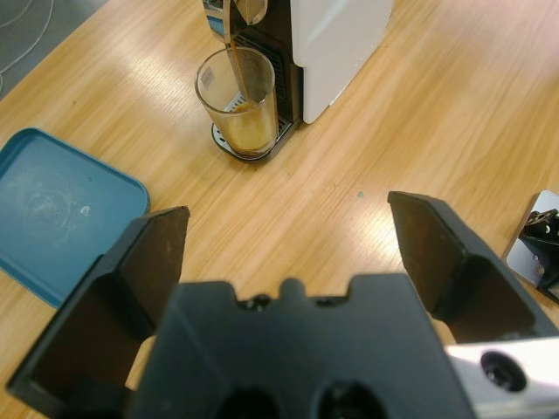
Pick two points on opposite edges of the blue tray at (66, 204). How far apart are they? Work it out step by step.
Physical size ≈ 17.3 cm
Edge pixels: (5, 270), (91, 157)
Size in the image = √((91 − 5)² + (270 − 157)²) = 142 px
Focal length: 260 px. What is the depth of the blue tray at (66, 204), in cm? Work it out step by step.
Depth = focal length × physical size ÷ size in the image = 260 × 17.3 ÷ 142 = 31.7 cm
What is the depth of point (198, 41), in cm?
38.4
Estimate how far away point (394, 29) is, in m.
0.373
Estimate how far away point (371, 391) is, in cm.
3.8
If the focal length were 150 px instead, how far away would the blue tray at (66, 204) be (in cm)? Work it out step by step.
Depth = focal length × physical size ÷ size in the image = 150 × 17.3 ÷ 142 = 18.3 cm
